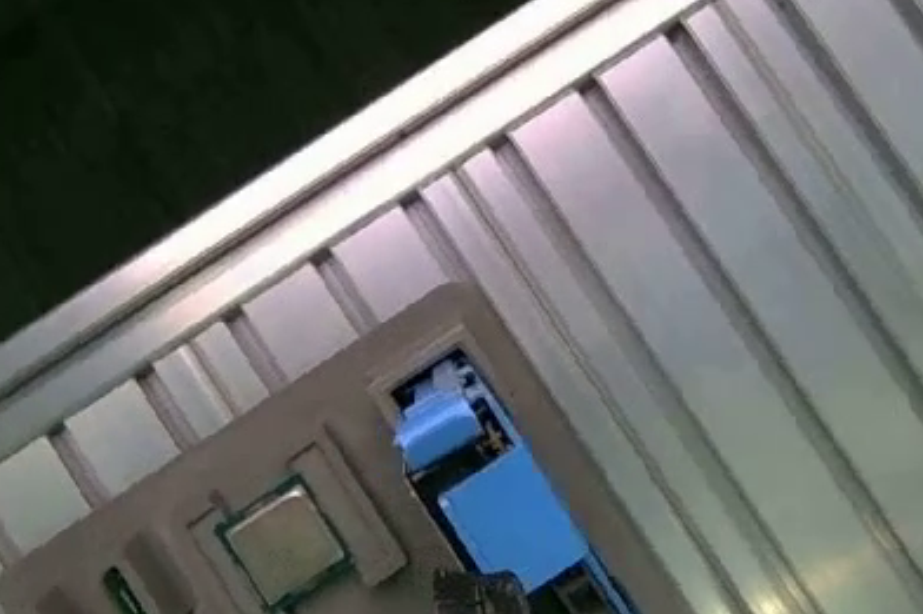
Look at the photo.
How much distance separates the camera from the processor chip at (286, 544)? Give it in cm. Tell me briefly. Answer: The camera is 32.3 cm from the processor chip at (286, 544).
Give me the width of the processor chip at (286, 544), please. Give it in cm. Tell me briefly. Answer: Around 3.4 cm, I'd say.
